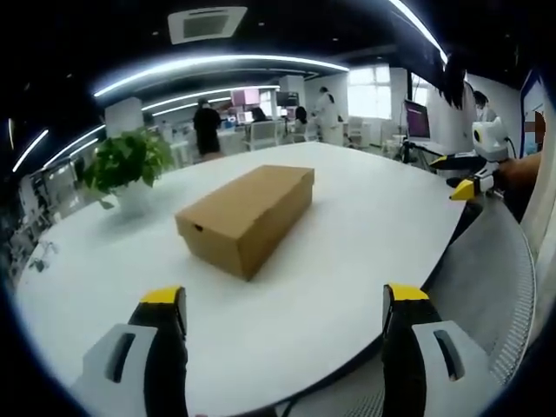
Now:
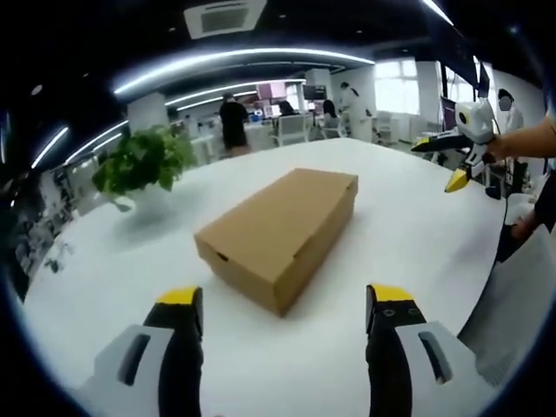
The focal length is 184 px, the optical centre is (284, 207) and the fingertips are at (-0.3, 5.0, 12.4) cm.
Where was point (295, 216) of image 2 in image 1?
[258, 196]
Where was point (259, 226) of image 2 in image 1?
[228, 204]
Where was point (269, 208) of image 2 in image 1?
[237, 192]
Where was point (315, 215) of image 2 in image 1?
[274, 195]
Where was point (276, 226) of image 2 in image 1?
[242, 203]
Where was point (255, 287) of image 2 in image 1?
[223, 253]
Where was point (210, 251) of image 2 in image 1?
[188, 225]
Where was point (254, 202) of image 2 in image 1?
[225, 189]
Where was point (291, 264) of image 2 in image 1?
[252, 226]
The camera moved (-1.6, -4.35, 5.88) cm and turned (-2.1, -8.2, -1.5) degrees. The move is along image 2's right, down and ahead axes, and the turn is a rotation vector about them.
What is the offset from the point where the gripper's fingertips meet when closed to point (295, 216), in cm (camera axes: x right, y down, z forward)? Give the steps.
In image 1: (258, 196)
Lens distortion: small
Without the rotation = (258, 196) rotated by (2.1, 8.2, 1.5) degrees = (285, 189)
Parallax in y = 189 − 216 = -27 px
Pixels from centre = 189 − 207 = -18 px
Depth = (focal length × move down − pixels from centre × move ahead) ÷ parallax = (184 × (-4.35) − (-18) × 5.88) ÷ (-27) = (-800.4 − (-105.84)) ÷ (-27) = -694.56 ÷ (-27) = 25.7 cm
Right of the camera = (x − centre x) × depth ÷ focal length = (295 − 284) × 25.7 ÷ 184 = 1.5 cm
Down from the camera = (y − centre y) × depth ÷ focal length = (216 − 207) × 25.7 ÷ 184 = 1.3 cm
Offset = (right, down, depth) − fingertips = (1.5, 1.3, 25.7) − (-0.3, 5.0, 12.4) = (1.8, -3.7, 13.3) cm
Would the fingertips close on that exact spot? no
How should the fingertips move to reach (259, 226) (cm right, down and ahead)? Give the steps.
In image 1: (228, 204)
Lens distortion: small
Without the rotation = (228, 204) rotated by (2.1, 8.2, 1.5) degrees = (256, 196)
Parallax in y = 196 − 226 = -30 px
Pixels from centre = 196 − 207 = -11 px
Depth = (focal length × move down − pixels from centre × move ahead) ÷ parallax = (184 × (-4.35) − (-11) × 5.88) ÷ (-30) = (-800.4 − (-64.68)) ÷ (-30) = -735.72 ÷ (-30) = 24.5 cm
Right of the camera = (x − centre x) × depth ÷ focal length = (259 − 284) × 24.5 ÷ 184 = -3.3 cm
Down from the camera = (y − centre y) × depth ÷ focal length = (226 − 207) × 24.5 ÷ 184 = 2.5 cm
Offset = (right, down, depth) − fingertips = (-3.3, 2.5, 24.5) − (-0.3, 5.0, 12.4) = (-3.0, -2.5, 12.1) cm
Would the fingertips close on that exact spot? no
